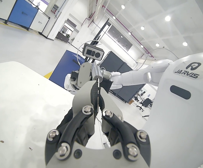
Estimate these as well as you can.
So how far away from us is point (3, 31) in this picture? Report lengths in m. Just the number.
2.355
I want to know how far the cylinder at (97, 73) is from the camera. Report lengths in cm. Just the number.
17.3
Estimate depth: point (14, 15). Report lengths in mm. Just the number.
2971
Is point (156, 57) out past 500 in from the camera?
no
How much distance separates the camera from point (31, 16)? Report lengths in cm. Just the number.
370.4
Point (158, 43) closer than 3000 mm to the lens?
no
